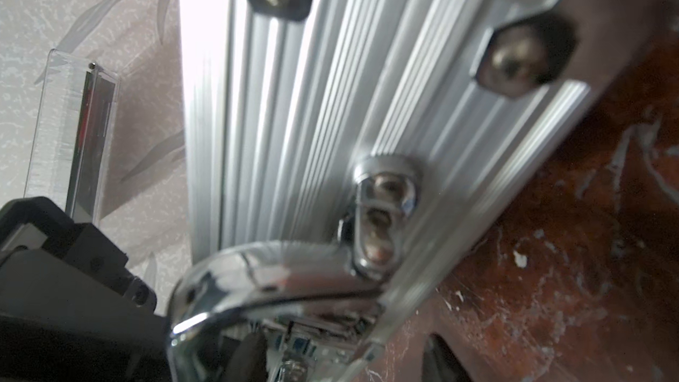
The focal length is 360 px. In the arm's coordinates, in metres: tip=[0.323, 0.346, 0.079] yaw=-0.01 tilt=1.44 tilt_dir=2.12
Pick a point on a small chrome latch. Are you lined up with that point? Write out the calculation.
Small chrome latch: at (290, 381)
Going straight down, the gripper lands at: (563, 353)
Gap right in the image: about -0.024 m
Gap up in the image: about -0.007 m
Image right, in the arm's axes = (cos(yaw), sin(yaw)) = (cos(-0.01), sin(-0.01)) = (1.000, -0.010)
Image up, in the arm's axes = (-sin(yaw), cos(yaw)) = (0.010, 1.000)
Move = gap right * image right + gap up * image up = -0.024 * (1.000, -0.010) + (-0.007) * (0.010, 1.000) = (-0.024, -0.007) m
New position = tip + move = (0.323, 0.346) + (-0.024, -0.007) = (0.299, 0.339) m
Length of the move = sqrt((-0.024)^2 + (-0.007)^2) = 0.025 m
Lined up (within 0.02 m)? 0.025 >= 0.02, so no
